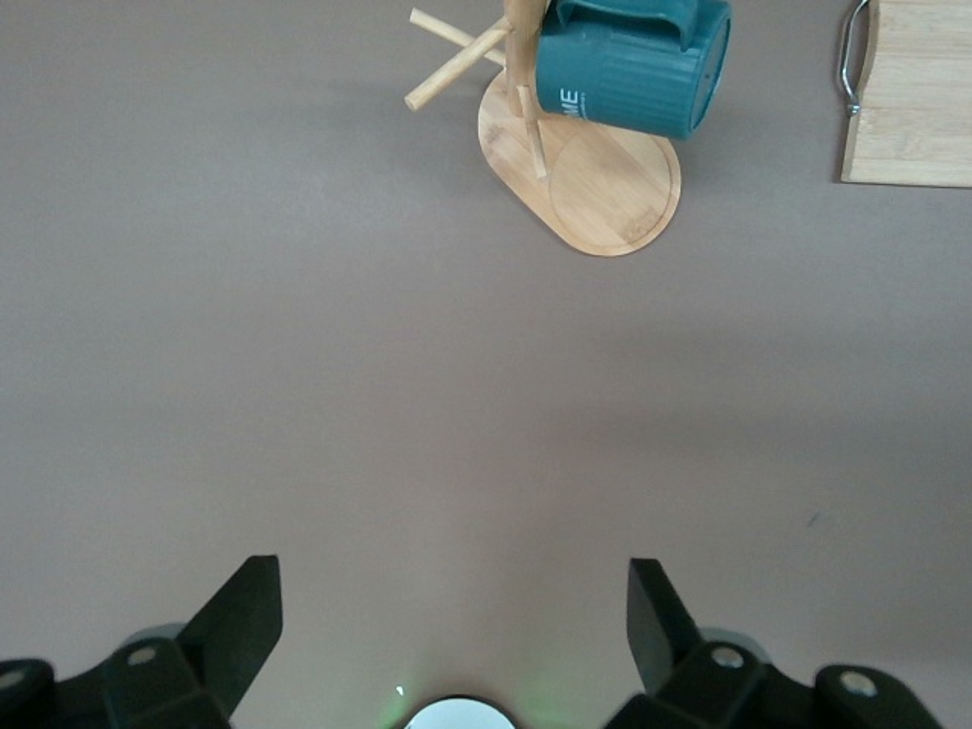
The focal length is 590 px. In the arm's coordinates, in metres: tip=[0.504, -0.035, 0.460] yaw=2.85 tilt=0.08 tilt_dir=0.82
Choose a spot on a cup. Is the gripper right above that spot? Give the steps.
Cup: at (638, 76)
Where the gripper would land: (496, 359)
Error right in the picture ≈ 0.093 m
Error up in the picture ≈ 0.198 m
Picture right, in the arm's axes = (cos(yaw), sin(yaw)) = (cos(2.85), sin(2.85)) = (-0.958, 0.287)
Picture up, in the arm's axes = (-sin(yaw), cos(yaw)) = (-0.287, -0.958)
Move = error right * picture right + error up * picture up = 0.093 * (-0.958, 0.287) + 0.198 * (-0.287, -0.958) = (-0.146, -0.163) m
Target = tip + move = (0.504, -0.035) + (-0.146, -0.163) = (0.358, -0.198) m
Length of the move = sqrt((-0.146)^2 + (-0.163)^2) = 0.219 m
Lined up (within 0.02 m)? 0.219 >= 0.02, so no
